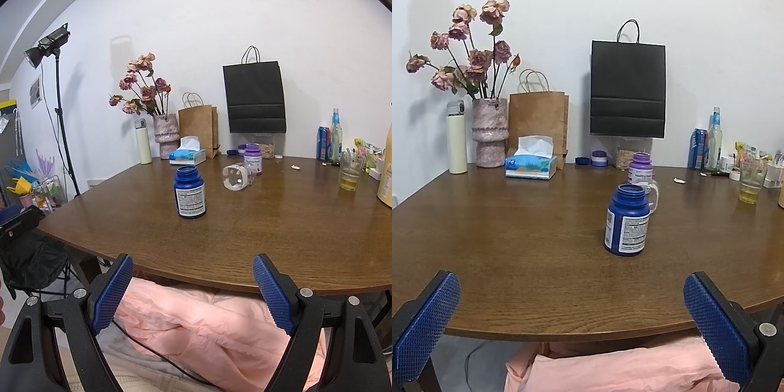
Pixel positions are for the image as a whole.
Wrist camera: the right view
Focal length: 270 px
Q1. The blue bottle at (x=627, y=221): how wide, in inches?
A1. 2.4 inches

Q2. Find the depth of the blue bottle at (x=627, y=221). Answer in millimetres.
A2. 366 millimetres

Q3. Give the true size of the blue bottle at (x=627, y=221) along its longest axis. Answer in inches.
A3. 4.2 inches

